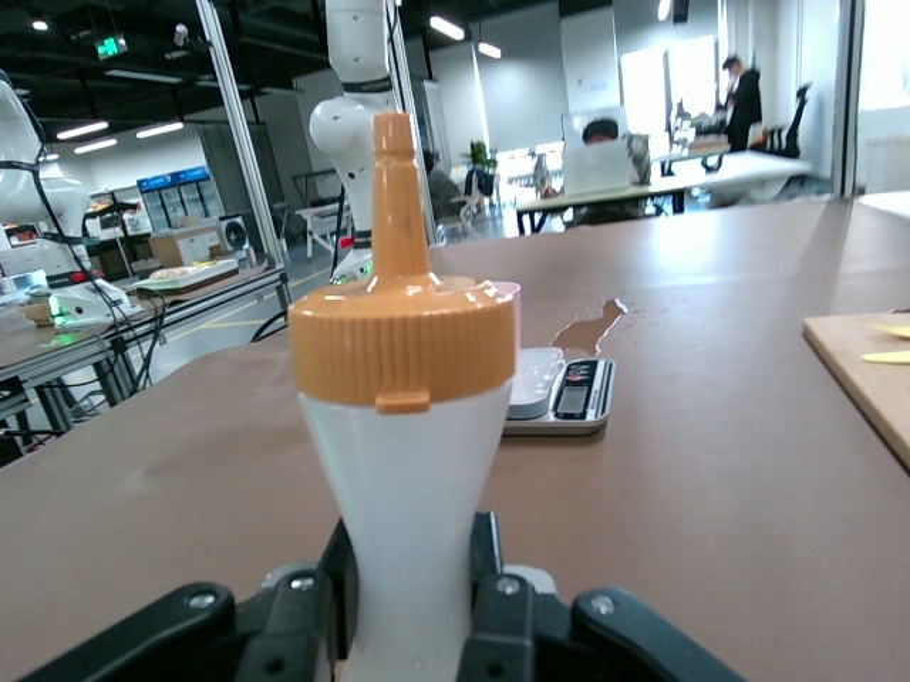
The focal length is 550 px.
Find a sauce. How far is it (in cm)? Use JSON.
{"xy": [404, 425], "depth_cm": 10.7}
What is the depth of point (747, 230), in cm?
122.0
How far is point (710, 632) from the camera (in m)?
0.278
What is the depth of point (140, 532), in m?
0.454
